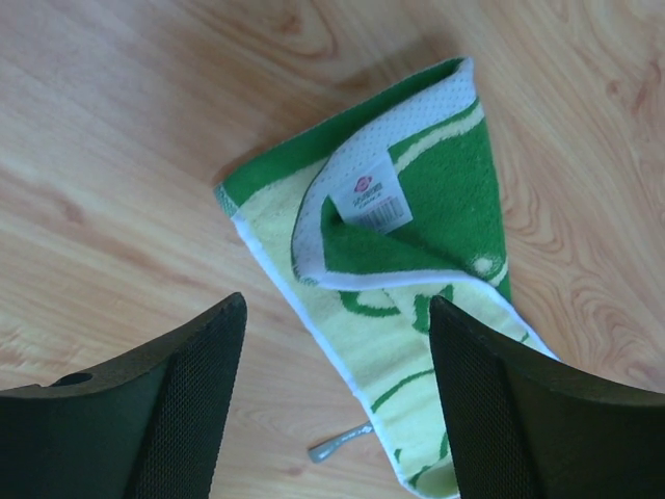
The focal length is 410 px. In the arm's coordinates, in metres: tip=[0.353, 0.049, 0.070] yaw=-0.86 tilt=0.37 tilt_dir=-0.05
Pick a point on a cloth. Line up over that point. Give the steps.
Cloth: pixel (361, 285)
Where the gripper would land: (314, 248)
Gap right in the picture ≈ 0.021 m
Gap up in the picture ≈ -0.020 m
Picture right, in the arm's axes = (cos(yaw), sin(yaw)) = (cos(-0.86), sin(-0.86)) = (0.652, -0.758)
Picture up, in the arm's axes = (-sin(yaw), cos(yaw)) = (0.758, 0.652)
Move = gap right × picture right + gap up × picture up = 0.021 × (0.652, -0.758) + (-0.020) × (0.758, 0.652) = (-0.001, -0.029) m
Target = tip + move = (0.353, 0.049) + (-0.001, -0.029) = (0.352, 0.020) m
Distance to move = √((-0.001)² + (-0.029)²) = 0.029 m
Lined up already (within 0.02 m)? 0.029 ≥ 0.02, so no
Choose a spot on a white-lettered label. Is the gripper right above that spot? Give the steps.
White-lettered label: pixel (370, 202)
Where the gripper would land: (314, 248)
Gap right in the picture ≈ 0.028 m
Gap up in the picture ≈ 0.016 m
Picture right, in the arm's axes = (cos(yaw), sin(yaw)) = (cos(-0.86), sin(-0.86)) = (0.652, -0.758)
Picture up, in the arm's axes = (-sin(yaw), cos(yaw)) = (0.758, 0.652)
Move = gap right × picture right + gap up × picture up = 0.028 × (0.652, -0.758) + 0.016 × (0.758, 0.652) = (0.030, -0.011) m
Target = tip + move = (0.353, 0.049) + (0.030, -0.011) = (0.383, 0.038) m
Distance to move = √(0.030² + (-0.011)²) = 0.032 m
Lined up (within 0.02 m)? 0.032 ≥ 0.02, so no
